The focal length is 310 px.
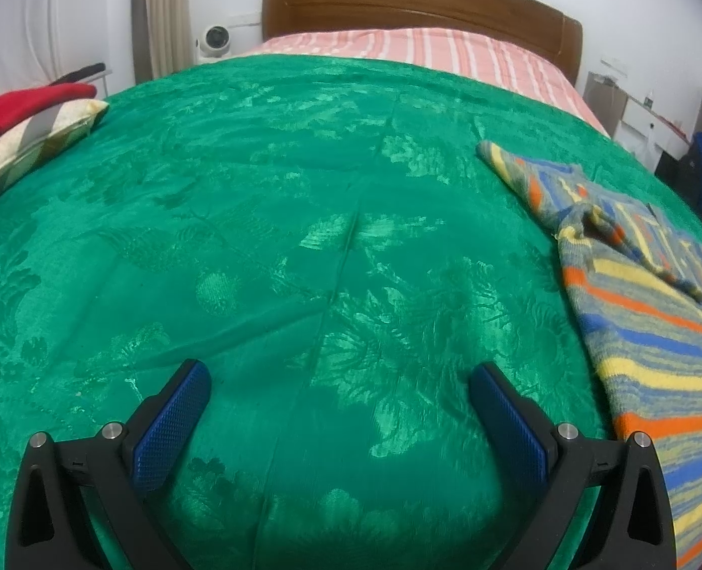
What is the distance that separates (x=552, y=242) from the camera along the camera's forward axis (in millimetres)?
165

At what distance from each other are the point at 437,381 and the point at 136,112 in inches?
19.60

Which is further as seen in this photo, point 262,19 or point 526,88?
point 262,19

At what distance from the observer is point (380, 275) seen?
0.418ft

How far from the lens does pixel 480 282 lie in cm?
13.1

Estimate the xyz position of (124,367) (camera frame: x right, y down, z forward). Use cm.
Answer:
(-7.7, 2.9, 8.2)

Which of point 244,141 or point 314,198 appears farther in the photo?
point 244,141

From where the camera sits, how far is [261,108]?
0.297 metres

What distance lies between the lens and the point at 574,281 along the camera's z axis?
12.8cm

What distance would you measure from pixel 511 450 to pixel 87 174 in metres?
0.326

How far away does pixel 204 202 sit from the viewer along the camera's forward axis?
155mm

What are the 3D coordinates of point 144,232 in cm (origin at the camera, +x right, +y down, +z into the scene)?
(-10.6, -2.6, 13.2)

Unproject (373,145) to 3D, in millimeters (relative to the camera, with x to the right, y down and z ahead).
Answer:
(19, -114, 236)

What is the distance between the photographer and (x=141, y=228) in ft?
0.443

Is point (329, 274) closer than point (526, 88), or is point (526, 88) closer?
point (329, 274)

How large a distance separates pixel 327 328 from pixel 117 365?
77 millimetres

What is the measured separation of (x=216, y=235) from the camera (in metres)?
0.136

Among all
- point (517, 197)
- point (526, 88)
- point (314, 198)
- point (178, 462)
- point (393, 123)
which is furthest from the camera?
point (526, 88)

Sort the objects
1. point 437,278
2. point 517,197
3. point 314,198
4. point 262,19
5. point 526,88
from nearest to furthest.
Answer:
1. point 437,278
2. point 314,198
3. point 517,197
4. point 526,88
5. point 262,19

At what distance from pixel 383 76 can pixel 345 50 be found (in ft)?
2.572

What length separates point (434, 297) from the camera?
122mm

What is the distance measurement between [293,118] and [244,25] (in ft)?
6.369

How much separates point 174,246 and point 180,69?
2.287 meters
